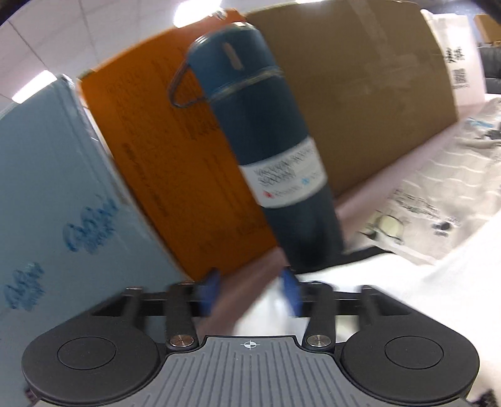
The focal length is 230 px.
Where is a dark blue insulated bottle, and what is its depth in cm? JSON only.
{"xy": [247, 92], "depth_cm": 14.0}
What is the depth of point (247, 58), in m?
0.129
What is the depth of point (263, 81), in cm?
13.8
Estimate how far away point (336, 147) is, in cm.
27.4
